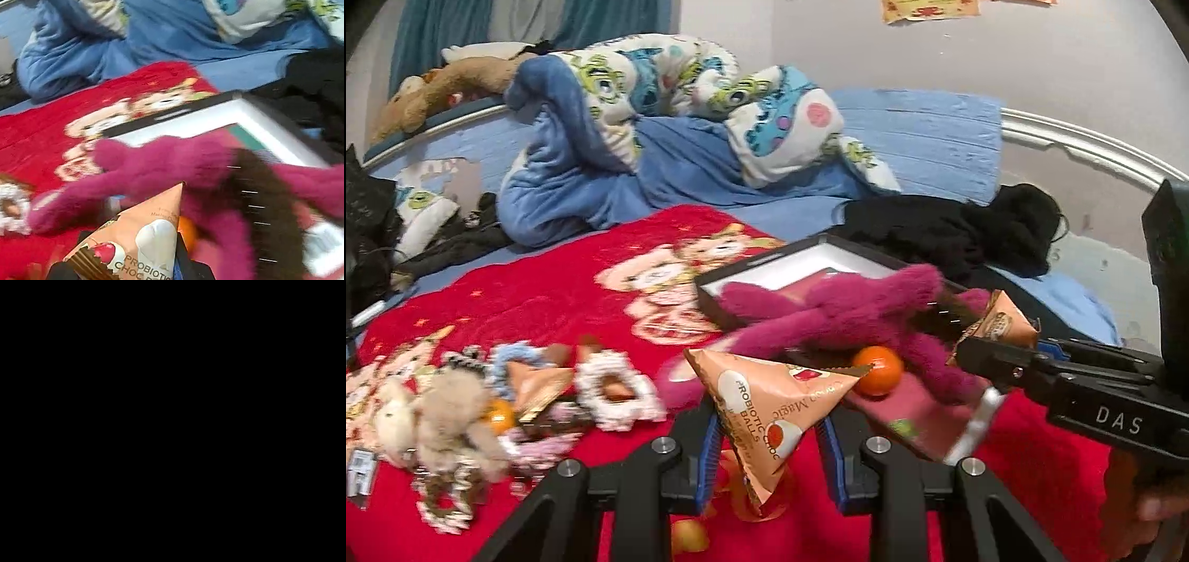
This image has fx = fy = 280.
Any idea how far the surface at (222, 183) is from the surface at (209, 115)? No need to be exact. Straight line: 233 mm.
What's the depth of the surface at (209, 115) in this frame? No need to be exact. About 392 mm.
Which object lies further away from the lens, the surface at (318, 127) or the surface at (222, 183)? The surface at (318, 127) is more distant.
Report the depth value at the surface at (148, 110). No need to be exact. 510 mm.
Roughly how far is the surface at (318, 127) from the surface at (68, 36) in the actual scene? No need to be exact. Roughly 791 mm.
